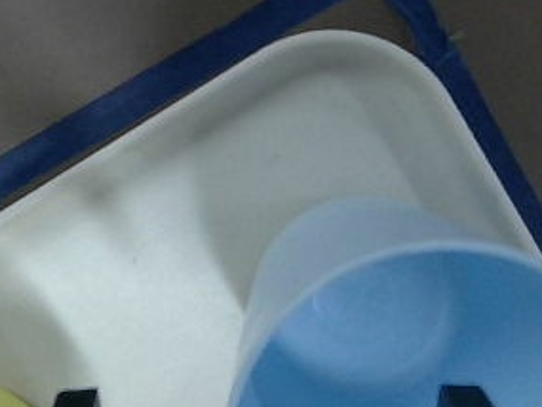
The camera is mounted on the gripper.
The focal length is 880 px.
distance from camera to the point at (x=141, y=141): 0.225 m
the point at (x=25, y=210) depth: 0.226 m
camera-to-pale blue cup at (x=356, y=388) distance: 0.232 m
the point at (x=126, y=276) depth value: 0.233 m
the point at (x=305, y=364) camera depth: 0.232 m
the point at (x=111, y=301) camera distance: 0.234 m
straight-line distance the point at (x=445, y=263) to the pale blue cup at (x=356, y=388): 0.039 m
